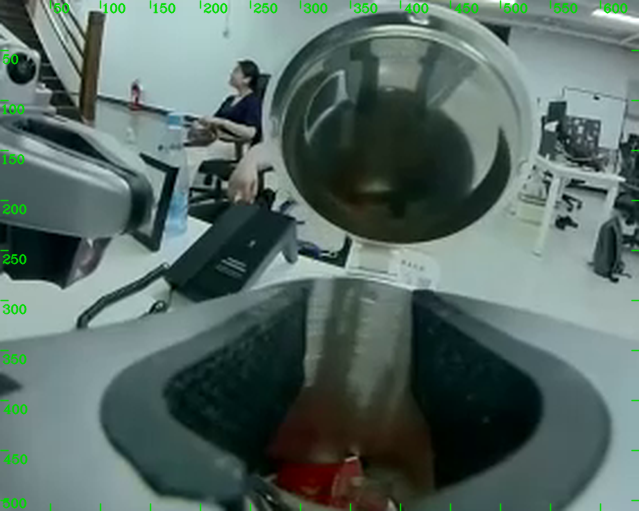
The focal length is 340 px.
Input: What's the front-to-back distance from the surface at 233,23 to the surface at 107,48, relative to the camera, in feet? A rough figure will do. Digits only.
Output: 3
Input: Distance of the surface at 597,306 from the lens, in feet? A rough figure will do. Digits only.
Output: 6
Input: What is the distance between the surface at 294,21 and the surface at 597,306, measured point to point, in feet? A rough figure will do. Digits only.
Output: 13
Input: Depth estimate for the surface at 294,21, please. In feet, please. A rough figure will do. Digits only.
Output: 11
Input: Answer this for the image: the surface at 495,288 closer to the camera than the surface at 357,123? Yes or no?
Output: No.
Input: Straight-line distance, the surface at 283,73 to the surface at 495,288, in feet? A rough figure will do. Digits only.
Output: 8
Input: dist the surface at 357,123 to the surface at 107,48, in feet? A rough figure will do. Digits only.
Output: 21
